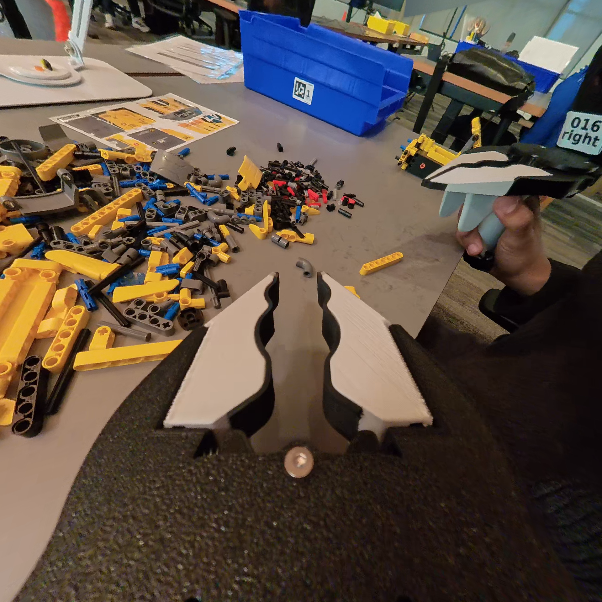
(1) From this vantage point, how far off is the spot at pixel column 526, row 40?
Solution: roughly 4.44 m
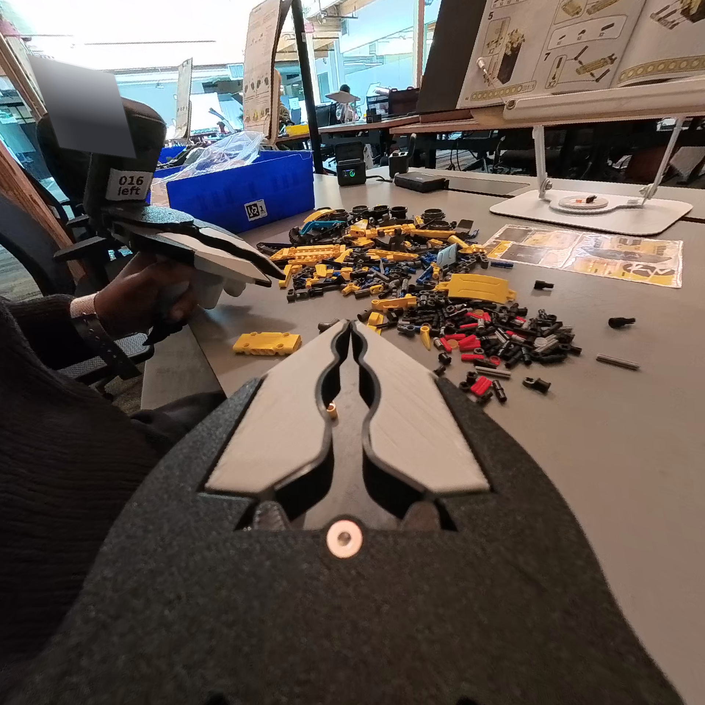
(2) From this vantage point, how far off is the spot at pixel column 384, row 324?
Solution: roughly 0.27 m
